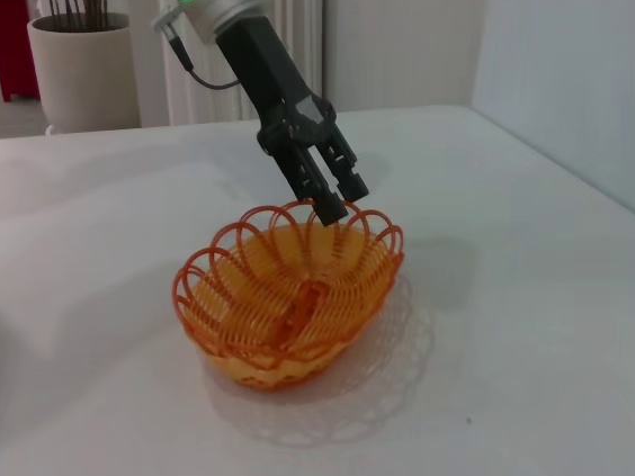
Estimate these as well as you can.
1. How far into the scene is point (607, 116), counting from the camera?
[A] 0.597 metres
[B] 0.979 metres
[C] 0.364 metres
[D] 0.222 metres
[A] 0.597 metres
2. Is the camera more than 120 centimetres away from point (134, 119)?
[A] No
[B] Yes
[B] Yes
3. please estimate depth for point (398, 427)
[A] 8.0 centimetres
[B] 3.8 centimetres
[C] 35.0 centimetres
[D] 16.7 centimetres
[C] 35.0 centimetres
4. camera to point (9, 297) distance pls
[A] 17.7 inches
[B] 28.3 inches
[A] 17.7 inches
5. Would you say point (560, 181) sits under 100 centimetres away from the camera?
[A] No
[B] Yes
[B] Yes
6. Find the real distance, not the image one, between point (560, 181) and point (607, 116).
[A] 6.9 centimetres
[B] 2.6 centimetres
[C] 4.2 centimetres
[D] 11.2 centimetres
[A] 6.9 centimetres
